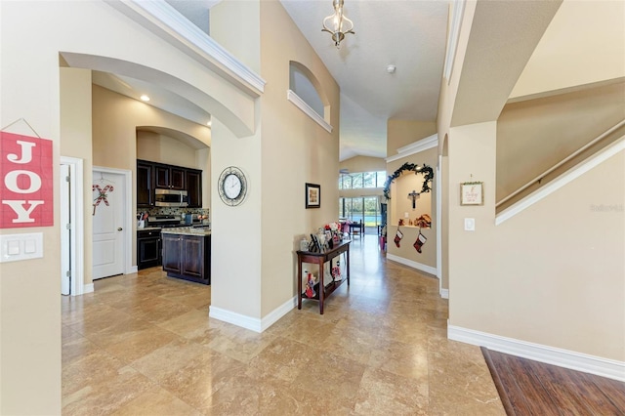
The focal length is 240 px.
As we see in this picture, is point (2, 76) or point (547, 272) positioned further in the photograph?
point (547, 272)

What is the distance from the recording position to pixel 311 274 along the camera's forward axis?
3.42m

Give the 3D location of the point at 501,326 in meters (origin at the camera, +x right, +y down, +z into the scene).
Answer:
(1.84, 1.15, 2.35)

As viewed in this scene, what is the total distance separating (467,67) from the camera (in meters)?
1.62

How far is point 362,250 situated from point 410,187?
8.44 ft

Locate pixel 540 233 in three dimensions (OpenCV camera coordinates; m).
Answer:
(2.10, 0.24, 2.22)

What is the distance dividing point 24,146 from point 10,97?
22 centimetres

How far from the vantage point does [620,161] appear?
6.40 ft

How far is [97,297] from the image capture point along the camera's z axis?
12.0 feet

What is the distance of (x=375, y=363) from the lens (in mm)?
2135

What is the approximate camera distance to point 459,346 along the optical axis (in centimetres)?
240

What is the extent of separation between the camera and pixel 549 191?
218 centimetres

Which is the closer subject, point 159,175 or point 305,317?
point 305,317

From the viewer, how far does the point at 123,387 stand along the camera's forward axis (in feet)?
6.05

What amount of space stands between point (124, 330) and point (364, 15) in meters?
4.58

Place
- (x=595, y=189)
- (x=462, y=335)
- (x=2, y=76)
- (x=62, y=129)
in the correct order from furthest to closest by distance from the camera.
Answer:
1. (x=62, y=129)
2. (x=462, y=335)
3. (x=595, y=189)
4. (x=2, y=76)

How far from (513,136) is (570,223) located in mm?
1634

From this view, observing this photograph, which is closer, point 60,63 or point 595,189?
point 60,63

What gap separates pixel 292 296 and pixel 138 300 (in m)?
2.32

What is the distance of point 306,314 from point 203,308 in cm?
142

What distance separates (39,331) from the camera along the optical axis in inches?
46.3

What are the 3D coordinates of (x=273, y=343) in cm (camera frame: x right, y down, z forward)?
(-39, 138, 245)

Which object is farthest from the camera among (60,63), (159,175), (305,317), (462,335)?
(159,175)
